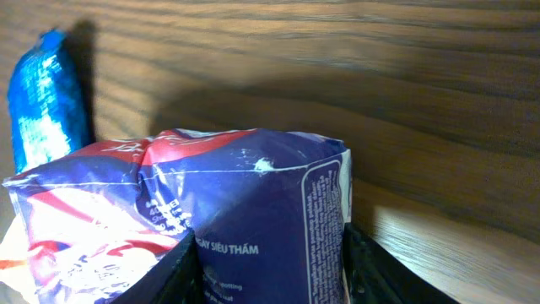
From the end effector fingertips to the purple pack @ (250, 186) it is 0.034 m.
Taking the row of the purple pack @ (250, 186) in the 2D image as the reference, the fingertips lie below it.
